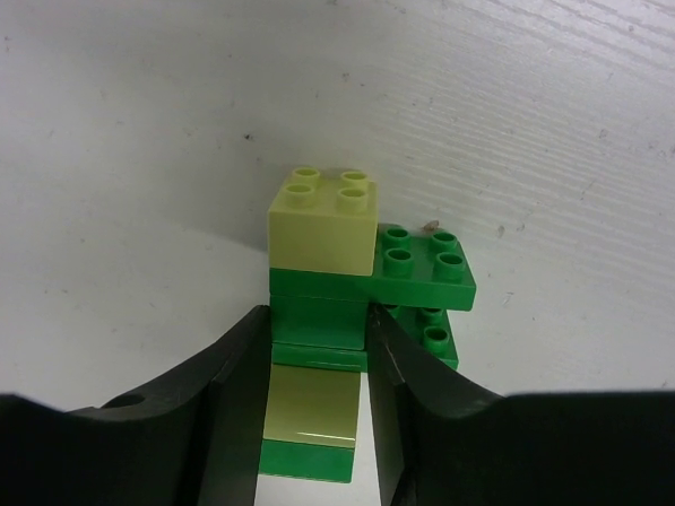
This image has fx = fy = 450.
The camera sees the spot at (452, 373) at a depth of 8.8 cm.
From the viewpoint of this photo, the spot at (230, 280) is 17.7 cm away.
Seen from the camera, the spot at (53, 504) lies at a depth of 4.0 cm.
